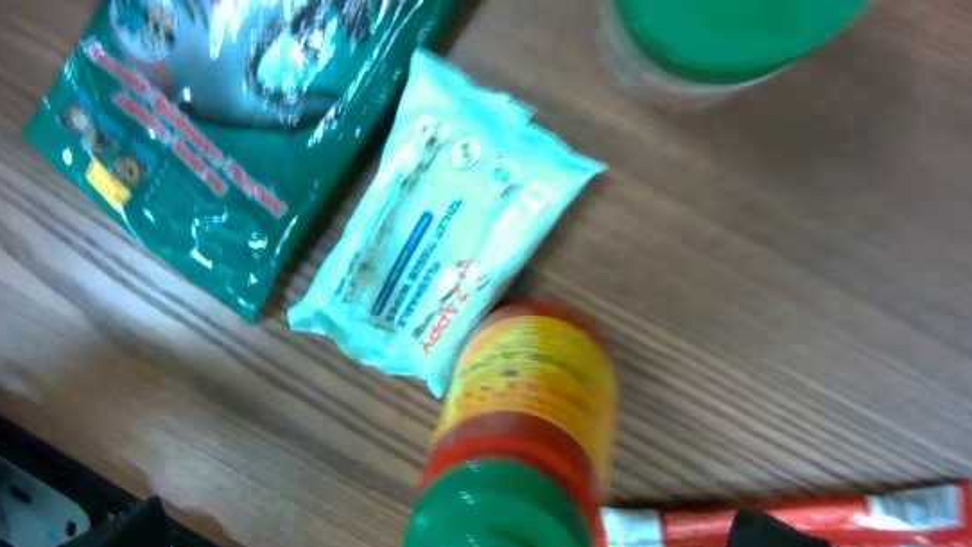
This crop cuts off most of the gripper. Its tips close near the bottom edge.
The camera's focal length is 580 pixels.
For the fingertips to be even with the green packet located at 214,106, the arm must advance 19.4 cm.
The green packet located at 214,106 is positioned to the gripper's left.
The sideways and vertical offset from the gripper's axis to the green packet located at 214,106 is 10.2 cm left and 5.1 cm up.
